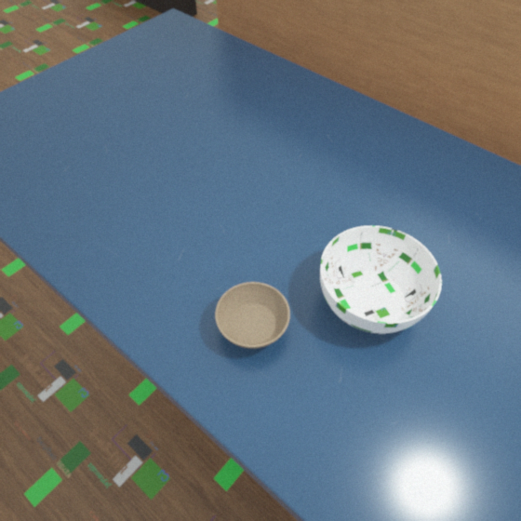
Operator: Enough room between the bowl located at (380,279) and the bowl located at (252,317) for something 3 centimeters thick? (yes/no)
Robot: yes
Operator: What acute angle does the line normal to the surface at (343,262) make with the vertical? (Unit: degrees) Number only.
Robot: 56
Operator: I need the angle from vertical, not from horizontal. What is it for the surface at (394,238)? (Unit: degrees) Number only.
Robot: 7
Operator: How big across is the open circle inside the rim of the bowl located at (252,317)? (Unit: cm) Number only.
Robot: 9
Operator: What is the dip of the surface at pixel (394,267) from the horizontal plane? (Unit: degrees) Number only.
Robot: 53
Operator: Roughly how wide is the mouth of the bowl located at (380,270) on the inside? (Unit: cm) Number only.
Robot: 14
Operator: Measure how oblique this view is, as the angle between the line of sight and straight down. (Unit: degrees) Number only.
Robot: 37
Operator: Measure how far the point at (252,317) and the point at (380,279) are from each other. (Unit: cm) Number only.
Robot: 19
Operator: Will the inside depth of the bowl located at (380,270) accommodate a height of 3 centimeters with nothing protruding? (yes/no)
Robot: yes
